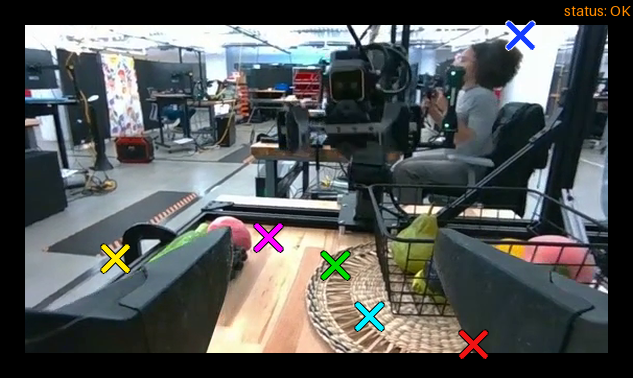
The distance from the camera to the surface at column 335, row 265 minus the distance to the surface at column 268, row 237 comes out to -11.2 cm.
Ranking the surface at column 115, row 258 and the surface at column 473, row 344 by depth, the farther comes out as the surface at column 115, row 258.
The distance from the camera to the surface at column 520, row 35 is 444.3 cm.
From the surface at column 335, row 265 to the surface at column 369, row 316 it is 13.4 cm.
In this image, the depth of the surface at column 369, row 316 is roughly 44.8 cm.
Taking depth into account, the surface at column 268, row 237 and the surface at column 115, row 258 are 204.8 cm apart.
